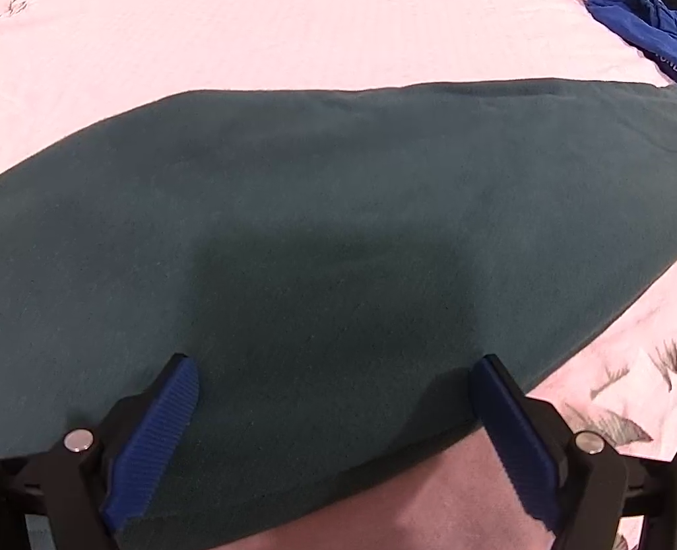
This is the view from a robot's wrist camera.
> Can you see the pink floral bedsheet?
Yes
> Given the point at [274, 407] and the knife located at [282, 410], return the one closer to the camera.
I don't see a knife.
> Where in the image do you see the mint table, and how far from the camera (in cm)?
The camera can't see the mint table from here.
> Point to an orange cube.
I don't see an orange cube.
